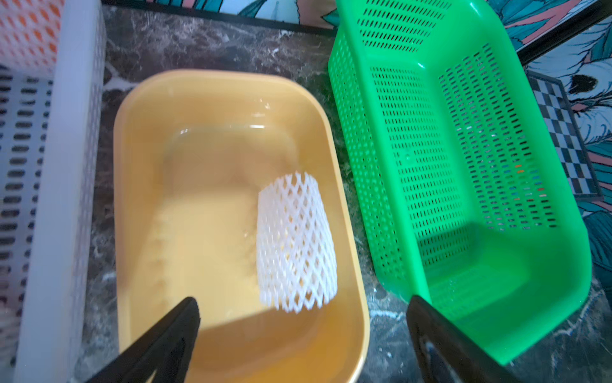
Which is closer to the fingertips of the gripper in this image, the green basket at pixel <477, 232> or the yellow tub at pixel <213, 132>?
yellow tub

The yellow tub at pixel <213, 132> stays put; if you carried the white basket at pixel <54, 208> there, would you move it right or left across the image?
right

With respect to the camera, is the yellow tub at pixel <213, 132> moved farther or closer when it's brought to the white basket at pixel <54, 208>?
closer

To avoid the white basket at pixel <54, 208>, does the gripper need to move down or up in the image?
down

